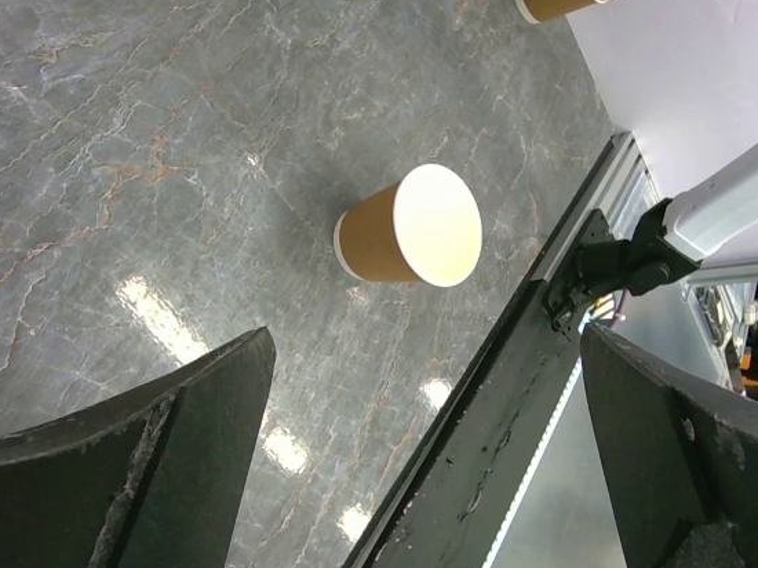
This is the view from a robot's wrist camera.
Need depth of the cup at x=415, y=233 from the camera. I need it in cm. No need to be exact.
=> 37 cm
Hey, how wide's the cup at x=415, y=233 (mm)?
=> 72 mm
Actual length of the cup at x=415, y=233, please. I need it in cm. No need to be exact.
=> 11 cm
